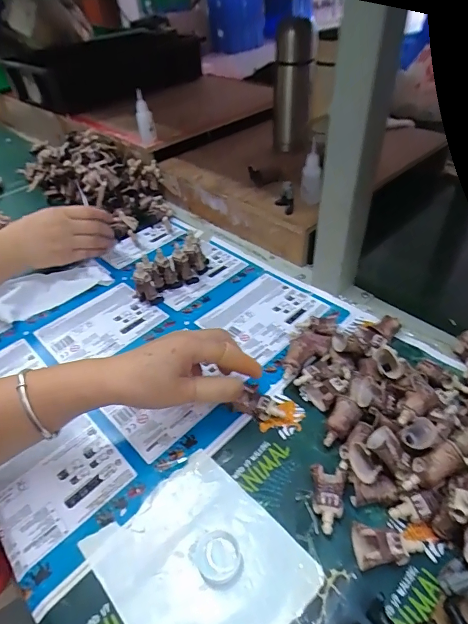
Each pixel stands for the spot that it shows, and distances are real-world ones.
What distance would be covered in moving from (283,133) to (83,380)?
1.826 ft

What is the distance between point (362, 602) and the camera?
0.27 metres

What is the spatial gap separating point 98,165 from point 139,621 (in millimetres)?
645

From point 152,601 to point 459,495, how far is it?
232 mm

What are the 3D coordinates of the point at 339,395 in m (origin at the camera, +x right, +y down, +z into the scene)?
(0.101, 0.080, 0.371)

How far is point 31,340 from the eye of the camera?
484 millimetres

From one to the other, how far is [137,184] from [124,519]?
55.6cm

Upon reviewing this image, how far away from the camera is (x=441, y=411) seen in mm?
336

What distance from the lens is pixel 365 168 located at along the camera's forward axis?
38.8 centimetres

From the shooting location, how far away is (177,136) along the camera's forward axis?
691mm

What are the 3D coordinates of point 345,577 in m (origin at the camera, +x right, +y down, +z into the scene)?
(0.080, 0.192, 0.279)

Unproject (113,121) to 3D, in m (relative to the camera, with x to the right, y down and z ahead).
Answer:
(-0.259, -0.409, 0.829)

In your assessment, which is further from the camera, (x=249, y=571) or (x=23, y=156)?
(x=23, y=156)

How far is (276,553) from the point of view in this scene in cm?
29.1

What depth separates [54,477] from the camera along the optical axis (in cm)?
34.7

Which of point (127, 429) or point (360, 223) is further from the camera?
point (360, 223)

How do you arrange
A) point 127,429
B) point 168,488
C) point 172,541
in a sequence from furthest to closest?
point 127,429
point 168,488
point 172,541

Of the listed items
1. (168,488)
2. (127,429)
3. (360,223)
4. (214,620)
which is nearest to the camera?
(214,620)

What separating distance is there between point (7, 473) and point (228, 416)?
21.1 cm

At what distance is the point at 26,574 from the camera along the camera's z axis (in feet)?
0.96

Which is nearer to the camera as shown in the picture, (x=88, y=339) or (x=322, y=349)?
(x=322, y=349)

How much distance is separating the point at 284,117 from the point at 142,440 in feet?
1.86

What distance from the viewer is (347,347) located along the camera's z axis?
389mm
